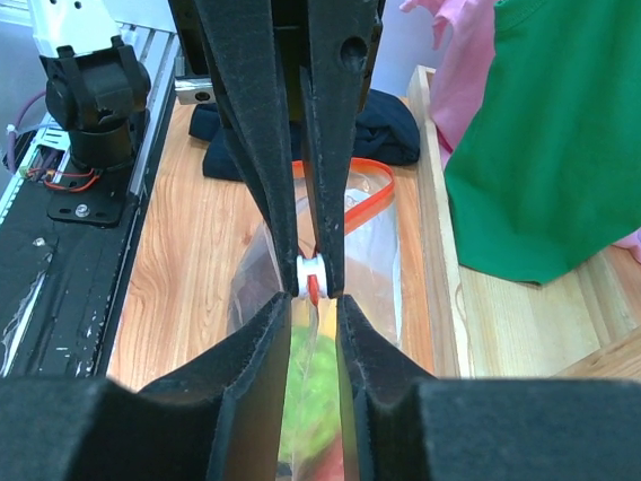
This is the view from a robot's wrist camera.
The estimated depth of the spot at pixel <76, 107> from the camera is 41.4 centimeters.
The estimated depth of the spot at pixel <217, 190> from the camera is 54.1 centimeters.
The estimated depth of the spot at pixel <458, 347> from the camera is 41.9 centimeters.
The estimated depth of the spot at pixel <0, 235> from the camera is 43.7 centimeters.
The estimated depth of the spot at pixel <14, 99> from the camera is 55.7 centimeters.
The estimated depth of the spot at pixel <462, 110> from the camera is 61.1 centimeters.
